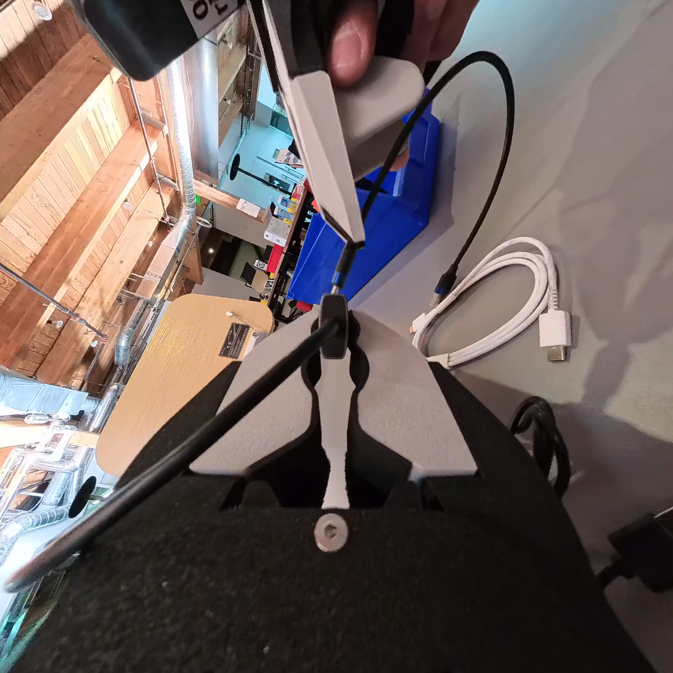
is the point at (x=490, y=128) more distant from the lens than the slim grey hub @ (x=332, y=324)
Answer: yes
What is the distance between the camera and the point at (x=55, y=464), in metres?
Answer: 3.977 metres
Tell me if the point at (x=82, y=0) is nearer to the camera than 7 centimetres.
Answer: no
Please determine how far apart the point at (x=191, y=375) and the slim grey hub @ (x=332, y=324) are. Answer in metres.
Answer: 0.492 metres
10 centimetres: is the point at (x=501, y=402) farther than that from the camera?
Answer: yes
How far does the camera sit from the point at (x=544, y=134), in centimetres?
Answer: 19.5 centimetres
